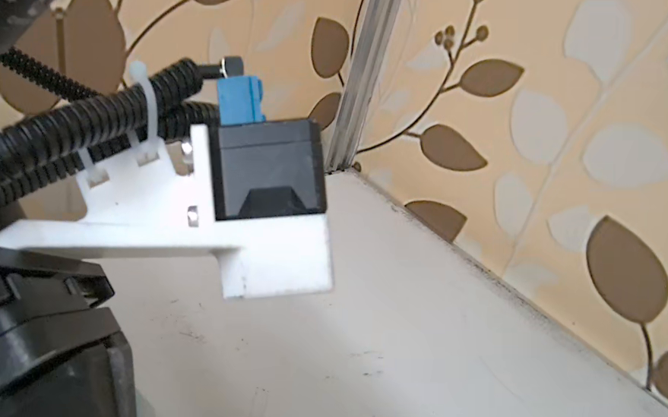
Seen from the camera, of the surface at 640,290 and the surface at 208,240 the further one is the surface at 640,290.
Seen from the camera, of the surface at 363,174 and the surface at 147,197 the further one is the surface at 363,174.
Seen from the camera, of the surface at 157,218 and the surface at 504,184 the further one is the surface at 504,184.
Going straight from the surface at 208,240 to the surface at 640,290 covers 63.4 centimetres.
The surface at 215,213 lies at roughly 13.2 centimetres from the camera.
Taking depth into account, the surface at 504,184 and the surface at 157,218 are 66.3 centimetres apart.
